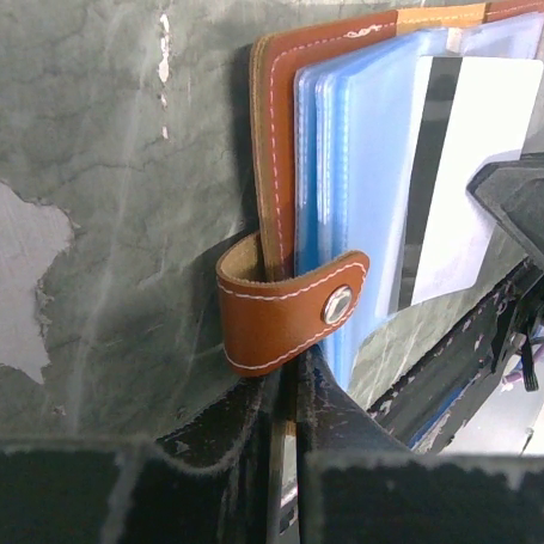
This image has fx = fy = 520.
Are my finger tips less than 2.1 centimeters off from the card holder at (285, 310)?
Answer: no
